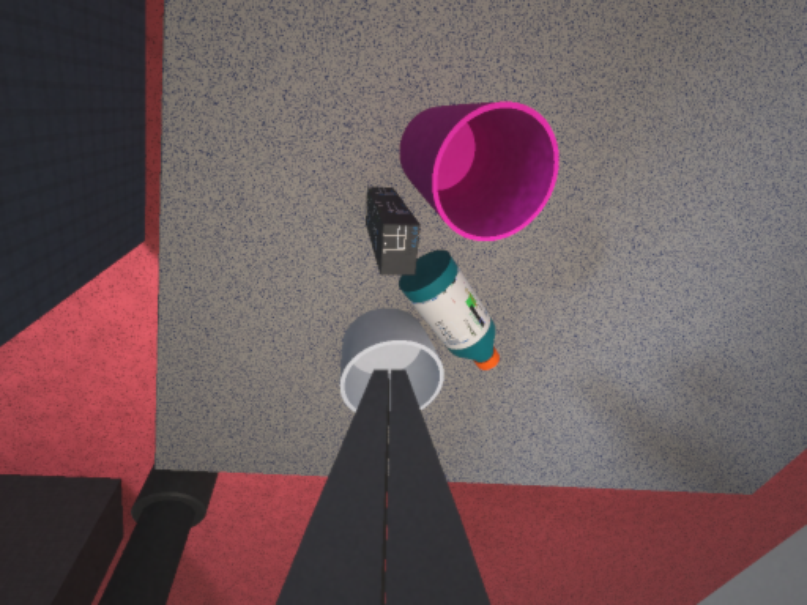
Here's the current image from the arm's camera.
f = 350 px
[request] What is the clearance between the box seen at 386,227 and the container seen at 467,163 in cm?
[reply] 1.3 centimetres
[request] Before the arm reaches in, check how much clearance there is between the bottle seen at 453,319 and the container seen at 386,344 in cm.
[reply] 0.8 centimetres
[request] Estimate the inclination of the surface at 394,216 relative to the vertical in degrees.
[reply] 1°
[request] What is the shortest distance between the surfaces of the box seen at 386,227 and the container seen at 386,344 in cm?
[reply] 9.1 centimetres
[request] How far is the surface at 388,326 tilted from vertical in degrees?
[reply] 3°
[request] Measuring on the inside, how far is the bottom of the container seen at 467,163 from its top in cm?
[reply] 12.9 centimetres
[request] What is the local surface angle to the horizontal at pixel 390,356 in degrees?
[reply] 0°
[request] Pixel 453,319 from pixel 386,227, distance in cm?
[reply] 14.8 centimetres
